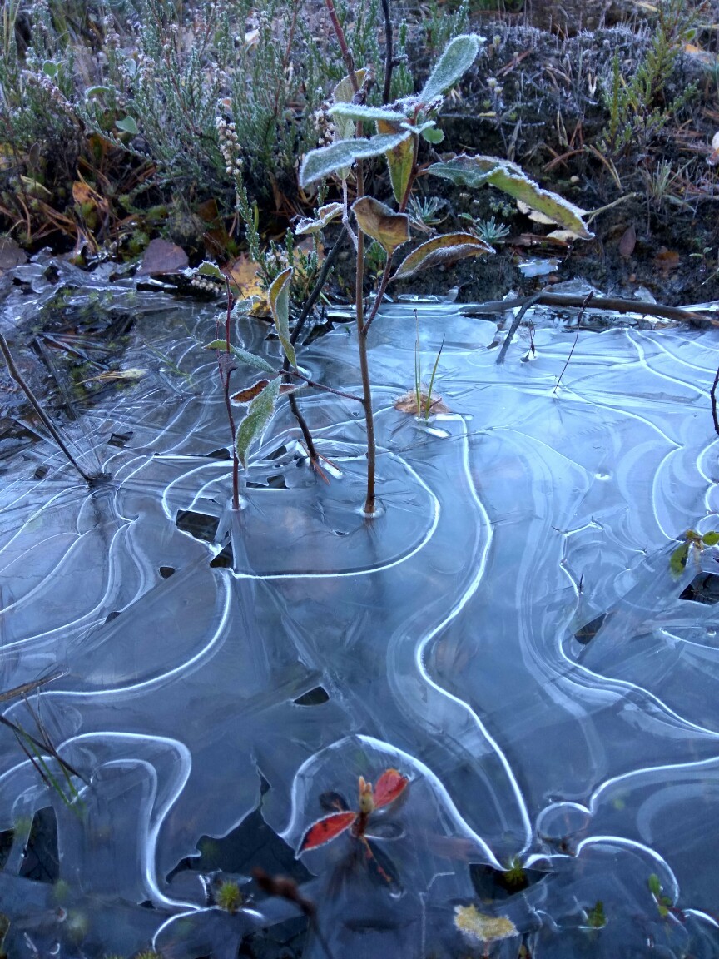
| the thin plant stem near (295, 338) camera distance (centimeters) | 38.0 |
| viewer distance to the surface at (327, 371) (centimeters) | 45.6 |
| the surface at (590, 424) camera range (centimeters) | 39.6 |
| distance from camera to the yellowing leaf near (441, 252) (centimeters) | 28.1 |
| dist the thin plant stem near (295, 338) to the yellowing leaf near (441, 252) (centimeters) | 11.4 |
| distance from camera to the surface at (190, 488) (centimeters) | 37.5 |
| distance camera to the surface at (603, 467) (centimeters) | 37.1 |
